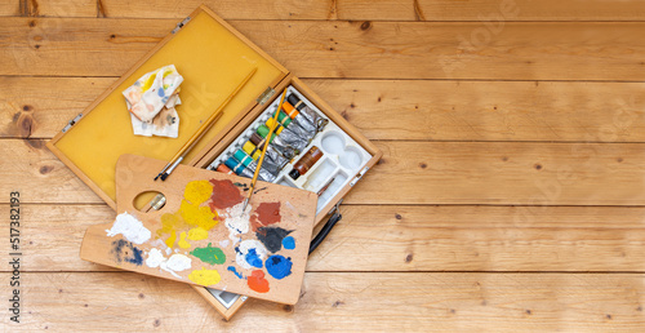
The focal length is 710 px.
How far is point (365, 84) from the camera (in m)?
1.22
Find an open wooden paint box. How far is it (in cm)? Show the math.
Pixel: (239, 120)
Opposite edges: (71, 120), (381, 154)
Span in the image = sqrt((381 - 71)^2 + (154 - 120)^2) = 312 px
Physical span ≈ 50.7 cm
Depth = focal length * physical span / span in the image = 710 * 50.7 / 312 = 115.4 cm
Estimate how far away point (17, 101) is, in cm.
118.0
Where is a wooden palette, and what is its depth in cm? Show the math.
Pixel: (207, 230)
Opposite edges: (90, 227), (307, 245)
Span in the image = sqrt((307 - 90)^2 + (245 - 227)^2) = 218 px
Physical span ≈ 33.7 cm
Depth = focal length * physical span / span in the image = 710 * 33.7 / 218 = 109.8 cm
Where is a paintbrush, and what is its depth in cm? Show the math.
Pixel: (263, 151)
Opposite edges: (243, 213), (287, 87)
Span in the image = sqrt((287 - 243)^2 + (213 - 87)^2) = 133 px
Physical span ≈ 21.2 cm
Depth = focal length * physical span / span in the image = 710 * 21.2 / 133 = 113.2 cm
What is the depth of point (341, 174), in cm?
115.6
